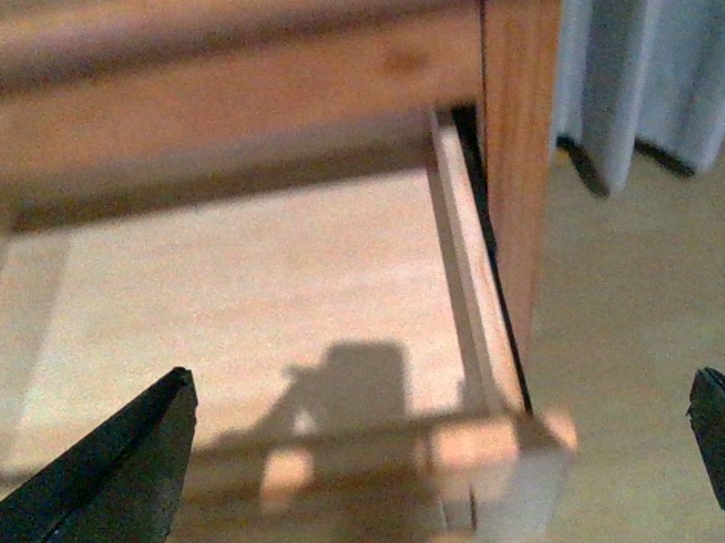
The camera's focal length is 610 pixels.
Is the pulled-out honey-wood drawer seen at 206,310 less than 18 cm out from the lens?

No.

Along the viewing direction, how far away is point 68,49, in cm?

Depth: 28.5 cm.

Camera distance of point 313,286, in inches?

Looks like 16.1 in.

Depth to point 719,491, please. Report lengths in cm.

I'd estimate 9.2 cm.

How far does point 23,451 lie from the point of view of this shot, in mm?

Roughly 379 mm from the viewpoint.

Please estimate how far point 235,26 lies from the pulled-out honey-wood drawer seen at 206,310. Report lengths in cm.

Straight line: 19.6 cm.

